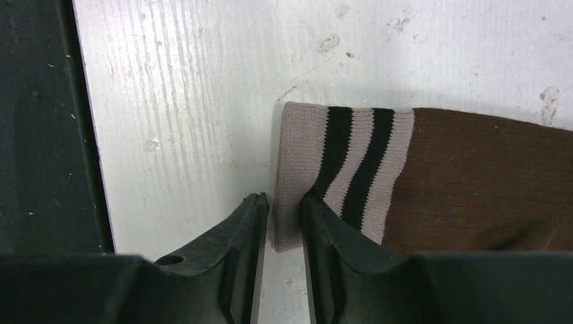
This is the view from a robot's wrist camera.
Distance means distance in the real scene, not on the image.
**how far away is pixel [121, 143] from pixel [107, 7]
Tell me briefly.**
The distance is about 58 millimetres.

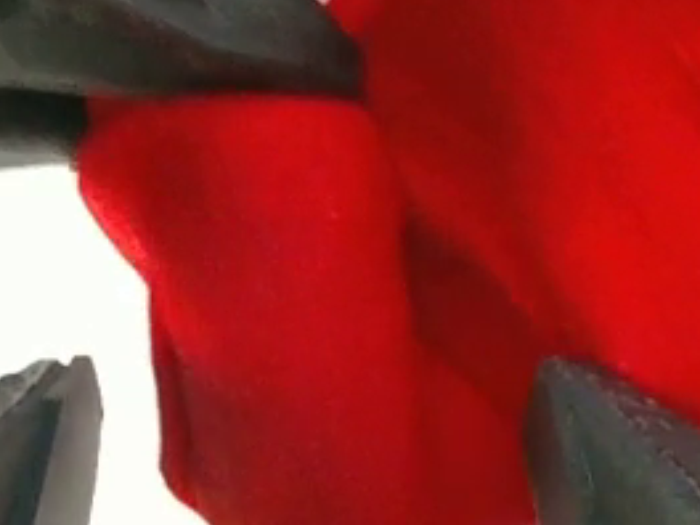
**how far away is pixel [176, 17] from pixel [645, 46]
Tell me briefly.**
The distance is about 55 millimetres.

